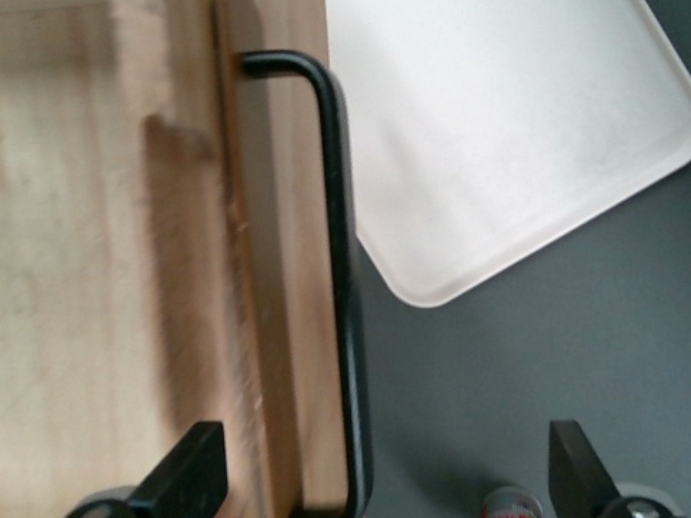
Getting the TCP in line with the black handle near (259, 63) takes 2 inches left and 4 inches up.
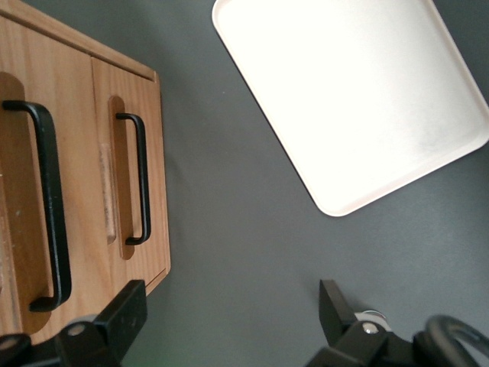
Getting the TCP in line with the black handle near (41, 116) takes 6 inches left and 4 inches up.
